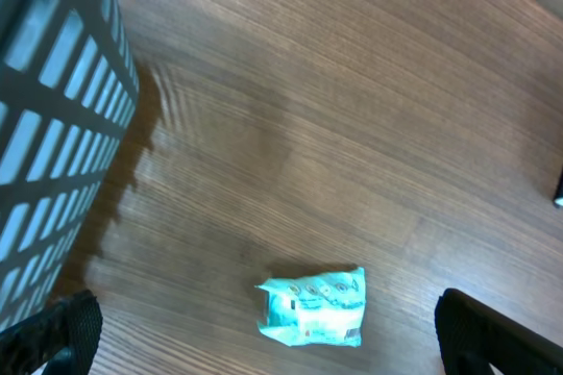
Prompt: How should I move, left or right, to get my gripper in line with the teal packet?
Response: Right.

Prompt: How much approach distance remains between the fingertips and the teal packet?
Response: 16.6 centimeters.

